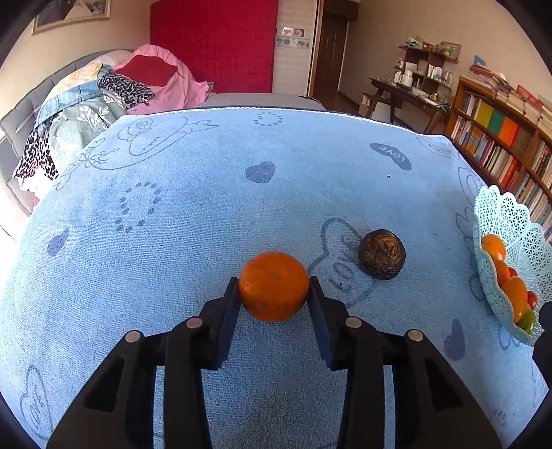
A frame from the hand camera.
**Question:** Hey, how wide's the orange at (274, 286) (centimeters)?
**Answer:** 3.7

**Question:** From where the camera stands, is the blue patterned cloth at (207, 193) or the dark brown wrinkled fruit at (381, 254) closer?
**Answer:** dark brown wrinkled fruit

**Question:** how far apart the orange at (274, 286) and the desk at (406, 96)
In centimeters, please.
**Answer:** 211.1

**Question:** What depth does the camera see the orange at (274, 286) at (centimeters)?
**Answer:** 10.1

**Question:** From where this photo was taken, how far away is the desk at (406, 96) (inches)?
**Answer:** 53.5

